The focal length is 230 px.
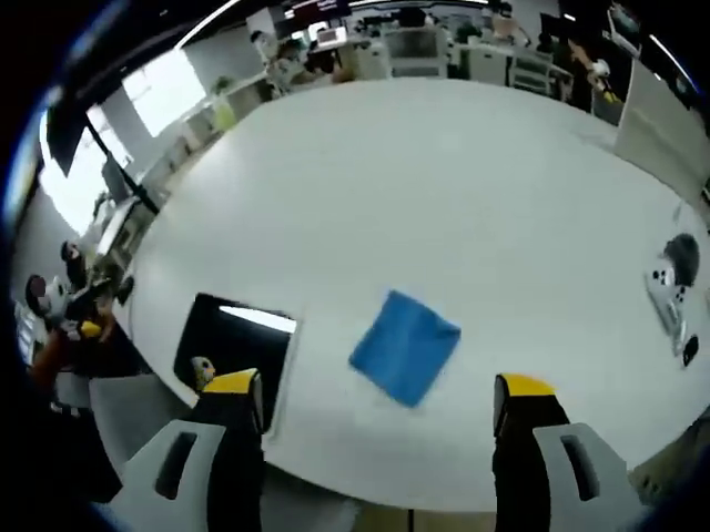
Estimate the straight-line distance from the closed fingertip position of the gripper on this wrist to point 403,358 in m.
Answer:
0.106

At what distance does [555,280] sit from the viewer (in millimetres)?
238

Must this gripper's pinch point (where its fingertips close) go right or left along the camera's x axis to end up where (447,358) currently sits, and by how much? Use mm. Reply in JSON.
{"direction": "right", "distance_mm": 73}

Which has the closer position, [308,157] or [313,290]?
[313,290]

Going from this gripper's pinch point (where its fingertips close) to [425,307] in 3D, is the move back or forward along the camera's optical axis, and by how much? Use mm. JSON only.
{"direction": "forward", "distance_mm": 116}

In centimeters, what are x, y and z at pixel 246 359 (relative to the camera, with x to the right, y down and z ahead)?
(-15.6, 11.6, 26.1)

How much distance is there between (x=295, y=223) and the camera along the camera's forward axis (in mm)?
370

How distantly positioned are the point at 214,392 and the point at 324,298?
0.215 meters

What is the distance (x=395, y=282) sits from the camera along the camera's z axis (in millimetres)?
284

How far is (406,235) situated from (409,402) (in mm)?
212

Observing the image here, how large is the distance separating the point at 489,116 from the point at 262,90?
4421mm

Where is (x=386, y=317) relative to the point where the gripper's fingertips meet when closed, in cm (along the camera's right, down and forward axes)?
(1.0, -0.4, 12.2)

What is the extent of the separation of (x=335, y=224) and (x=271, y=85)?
185.62 inches

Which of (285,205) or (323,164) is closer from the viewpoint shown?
(285,205)

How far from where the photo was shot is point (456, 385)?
0.211 m

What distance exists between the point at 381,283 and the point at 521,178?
326 millimetres

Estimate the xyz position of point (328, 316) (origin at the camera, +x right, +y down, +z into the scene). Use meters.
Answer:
(-0.046, 0.055, 0.276)

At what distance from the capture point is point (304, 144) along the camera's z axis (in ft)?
1.706

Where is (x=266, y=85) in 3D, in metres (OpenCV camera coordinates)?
(-1.856, -3.426, 3.029)

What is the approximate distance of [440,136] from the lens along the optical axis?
43.3 cm

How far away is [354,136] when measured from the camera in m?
0.487

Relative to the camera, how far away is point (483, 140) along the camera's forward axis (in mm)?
409

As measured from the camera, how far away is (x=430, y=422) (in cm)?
19.6

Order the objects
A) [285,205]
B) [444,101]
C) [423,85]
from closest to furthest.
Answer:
1. [285,205]
2. [444,101]
3. [423,85]

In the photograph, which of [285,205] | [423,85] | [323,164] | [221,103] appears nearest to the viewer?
[285,205]

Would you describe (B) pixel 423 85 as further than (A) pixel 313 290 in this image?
Yes

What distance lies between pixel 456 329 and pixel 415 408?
3.66 inches
